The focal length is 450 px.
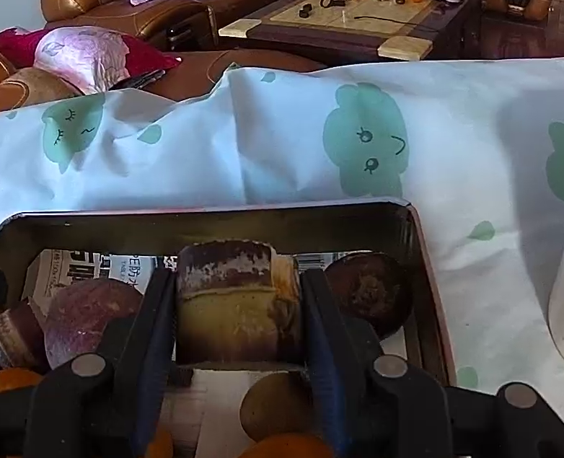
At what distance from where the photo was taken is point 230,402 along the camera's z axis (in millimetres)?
168

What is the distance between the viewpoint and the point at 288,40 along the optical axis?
55.04 inches

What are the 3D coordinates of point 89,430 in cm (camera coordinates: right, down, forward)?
(-3.1, 3.5, 6.5)

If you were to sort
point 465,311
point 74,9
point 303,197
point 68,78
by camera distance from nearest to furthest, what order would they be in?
point 465,311 → point 303,197 → point 68,78 → point 74,9

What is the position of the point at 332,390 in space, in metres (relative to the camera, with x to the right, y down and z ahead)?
(0.010, 0.031, 0.080)

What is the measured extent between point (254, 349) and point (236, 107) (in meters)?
0.159

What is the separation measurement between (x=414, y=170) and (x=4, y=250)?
215mm

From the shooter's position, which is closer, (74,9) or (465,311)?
(465,311)

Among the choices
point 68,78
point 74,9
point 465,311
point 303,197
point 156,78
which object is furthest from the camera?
point 74,9

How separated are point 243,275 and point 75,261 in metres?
0.151

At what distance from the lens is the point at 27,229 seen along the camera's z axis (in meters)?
0.204

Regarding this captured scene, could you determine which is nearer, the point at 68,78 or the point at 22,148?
the point at 22,148

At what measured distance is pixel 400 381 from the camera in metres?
0.077

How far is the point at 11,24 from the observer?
6.500 ft

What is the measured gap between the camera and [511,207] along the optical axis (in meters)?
0.205

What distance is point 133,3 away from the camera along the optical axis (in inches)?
75.66

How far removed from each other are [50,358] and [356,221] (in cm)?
13.7

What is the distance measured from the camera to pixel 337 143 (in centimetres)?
22.0

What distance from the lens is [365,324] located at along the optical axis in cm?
9.6

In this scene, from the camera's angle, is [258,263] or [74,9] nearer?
[258,263]

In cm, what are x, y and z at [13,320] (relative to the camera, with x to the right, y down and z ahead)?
(-11.3, 4.3, 16.2)

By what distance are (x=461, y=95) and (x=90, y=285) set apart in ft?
0.664

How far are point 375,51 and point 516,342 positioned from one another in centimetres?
125.5
